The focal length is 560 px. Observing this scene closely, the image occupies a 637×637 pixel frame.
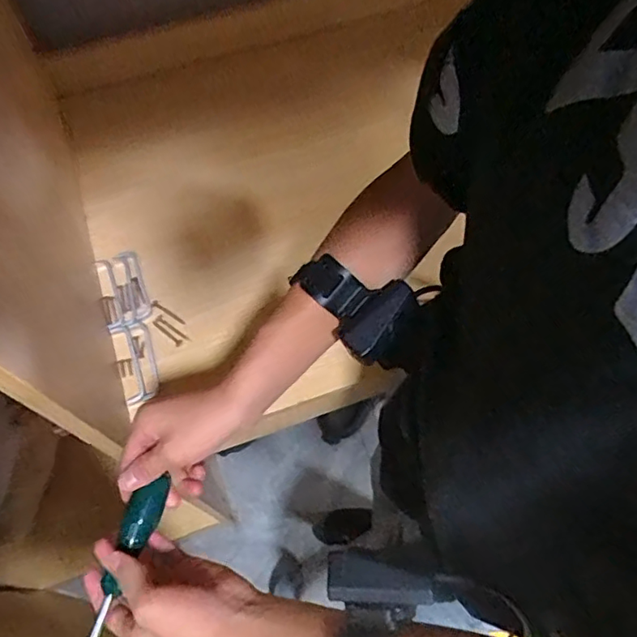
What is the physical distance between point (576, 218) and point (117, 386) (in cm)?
54.6

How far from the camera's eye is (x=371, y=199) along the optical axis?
0.465 metres

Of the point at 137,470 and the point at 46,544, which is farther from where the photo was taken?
the point at 46,544

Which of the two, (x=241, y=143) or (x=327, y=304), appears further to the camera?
(x=241, y=143)

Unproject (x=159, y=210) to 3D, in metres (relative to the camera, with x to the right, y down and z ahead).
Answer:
(-0.212, -0.144, 0.752)

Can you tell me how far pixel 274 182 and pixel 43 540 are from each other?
87.4 cm

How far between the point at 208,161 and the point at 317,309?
0.415 metres

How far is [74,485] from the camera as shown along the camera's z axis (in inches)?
45.83

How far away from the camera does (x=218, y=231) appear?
2.433 feet

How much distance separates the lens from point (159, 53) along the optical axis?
31.53 inches

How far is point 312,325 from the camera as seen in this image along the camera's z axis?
1.504 ft

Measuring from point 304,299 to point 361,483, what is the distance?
0.902 m

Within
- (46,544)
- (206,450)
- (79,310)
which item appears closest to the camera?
(206,450)

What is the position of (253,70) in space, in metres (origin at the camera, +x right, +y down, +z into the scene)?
(-0.096, -0.366, 0.833)

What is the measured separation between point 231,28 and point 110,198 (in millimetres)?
306

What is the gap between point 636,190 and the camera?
0.199 metres

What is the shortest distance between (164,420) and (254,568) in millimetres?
862

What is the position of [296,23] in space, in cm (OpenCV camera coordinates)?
(-3.3, -43.5, 83.5)

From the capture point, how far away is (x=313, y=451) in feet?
4.273

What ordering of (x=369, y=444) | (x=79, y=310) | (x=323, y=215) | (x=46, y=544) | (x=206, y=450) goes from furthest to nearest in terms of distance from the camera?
1. (x=369, y=444)
2. (x=46, y=544)
3. (x=323, y=215)
4. (x=79, y=310)
5. (x=206, y=450)

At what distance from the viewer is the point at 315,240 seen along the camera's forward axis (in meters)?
0.728

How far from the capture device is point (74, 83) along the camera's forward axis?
0.815m
